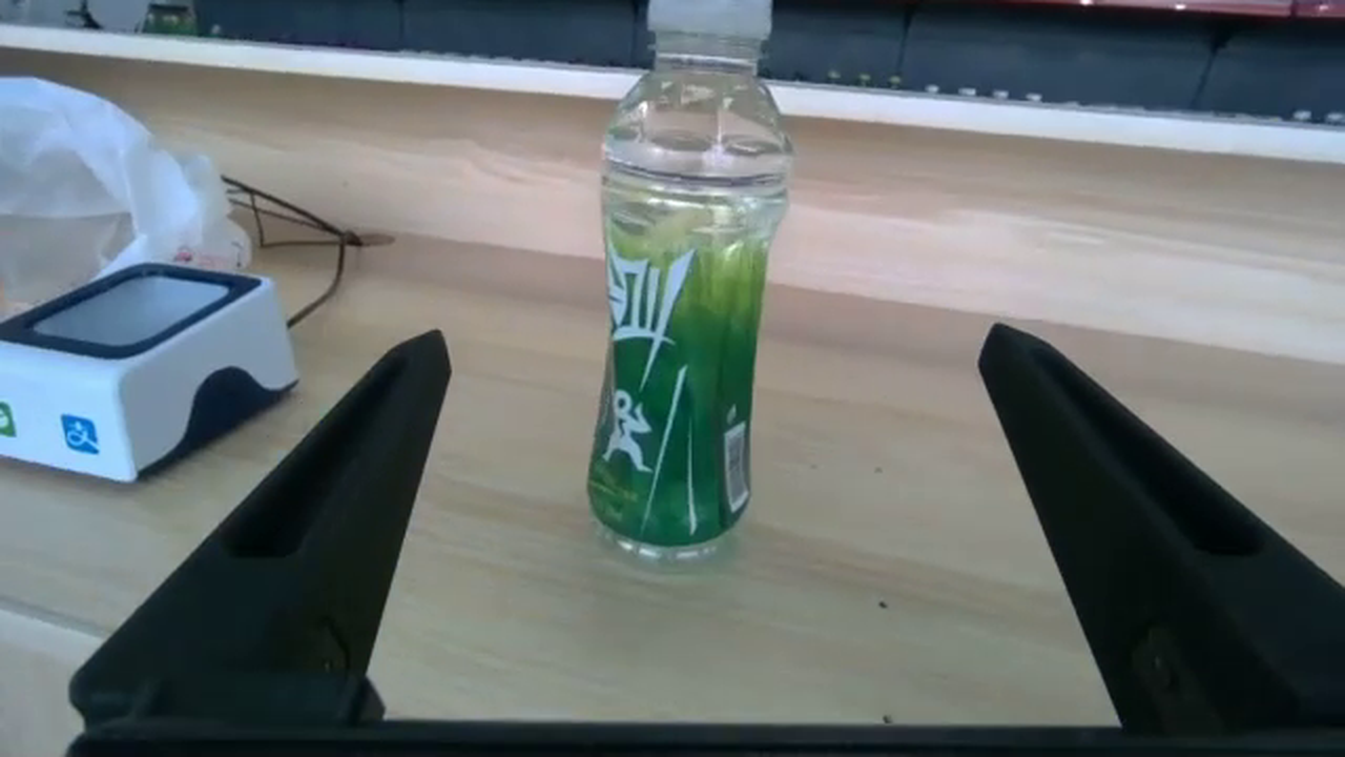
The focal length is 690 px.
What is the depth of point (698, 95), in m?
0.200
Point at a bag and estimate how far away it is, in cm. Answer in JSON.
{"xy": [76, 221], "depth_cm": 59.1}
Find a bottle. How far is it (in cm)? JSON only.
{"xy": [698, 150], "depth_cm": 20.0}
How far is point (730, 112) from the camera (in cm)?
19.7
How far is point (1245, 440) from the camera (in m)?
0.410
